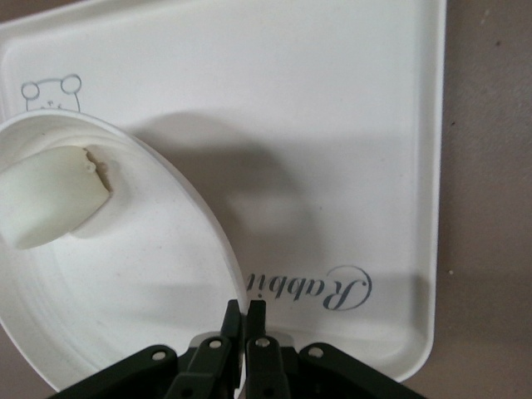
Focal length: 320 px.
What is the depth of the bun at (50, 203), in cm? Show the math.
Physical size: about 4.4 cm
Endpoints: (28, 157), (65, 234)
Size in the image = sqrt((65 - 28)^2 + (234 - 157)^2) = 85 px
Depth = focal length * physical size / size in the image = 320 * 4.4 / 85 = 16.6 cm
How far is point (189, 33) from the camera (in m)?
0.182
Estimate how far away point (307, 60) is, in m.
0.163
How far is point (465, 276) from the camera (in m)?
0.157
